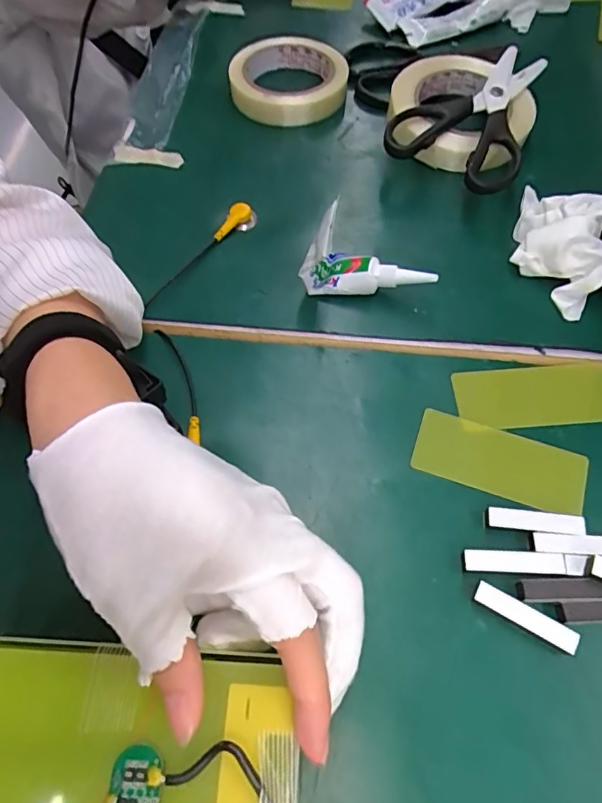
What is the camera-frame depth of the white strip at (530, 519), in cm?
28.5
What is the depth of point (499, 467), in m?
0.310
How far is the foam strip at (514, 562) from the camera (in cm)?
27.5
